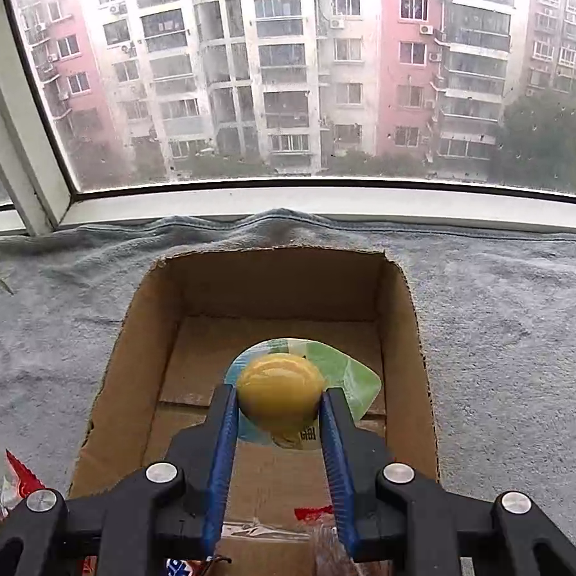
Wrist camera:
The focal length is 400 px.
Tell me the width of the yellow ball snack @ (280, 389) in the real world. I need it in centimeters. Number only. 2.6
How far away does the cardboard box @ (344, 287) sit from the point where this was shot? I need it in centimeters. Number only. 27.6
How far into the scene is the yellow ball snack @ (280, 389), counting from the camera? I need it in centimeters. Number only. 11.3
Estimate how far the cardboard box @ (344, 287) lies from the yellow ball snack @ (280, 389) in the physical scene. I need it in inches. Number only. 6.8
